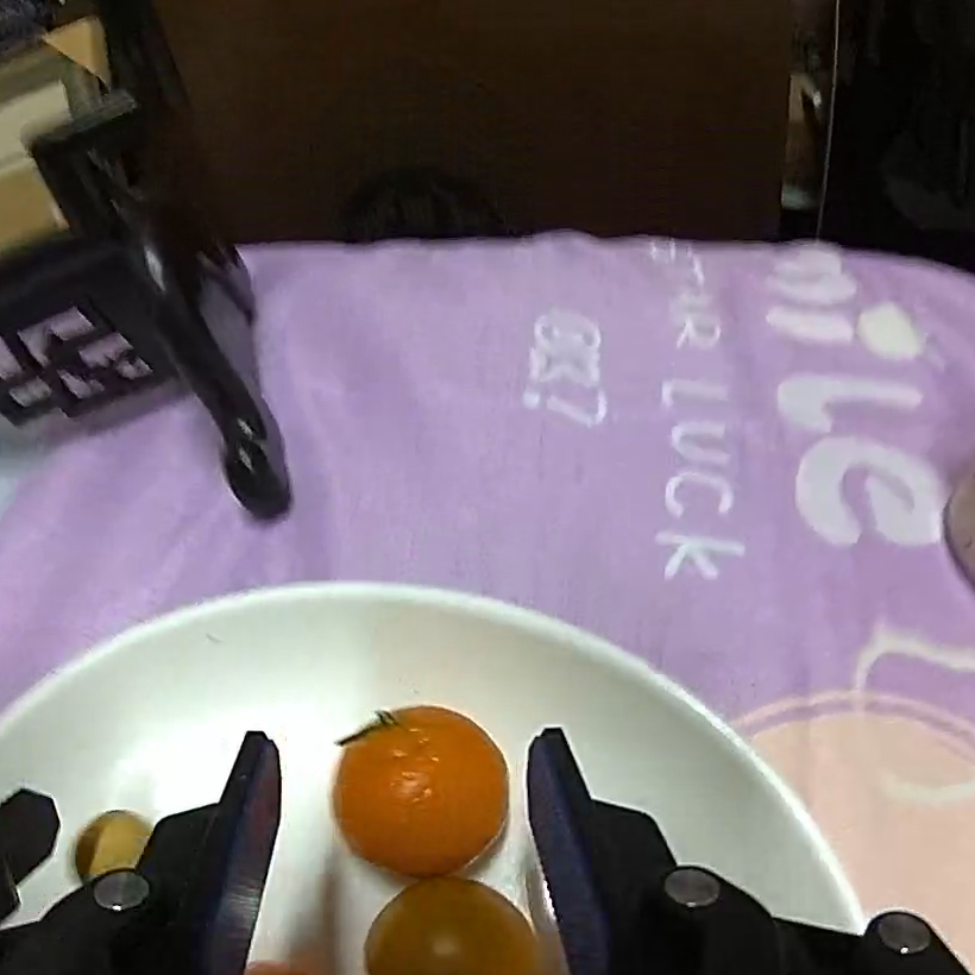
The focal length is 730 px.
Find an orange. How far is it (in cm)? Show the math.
Pixel: (422, 779)
Opposite edges: (333, 791), (507, 791)
Apparent size = 507 - 333 = 174 px
Physical size ~ 3.9 cm
Depth = focal length * physical size / apparent size = 730 * 3.9 / 174 = 16.4 cm
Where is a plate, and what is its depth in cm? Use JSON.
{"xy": [138, 725], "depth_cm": 18.9}
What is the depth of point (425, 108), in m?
0.751
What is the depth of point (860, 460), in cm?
23.0
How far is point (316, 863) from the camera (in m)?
0.177
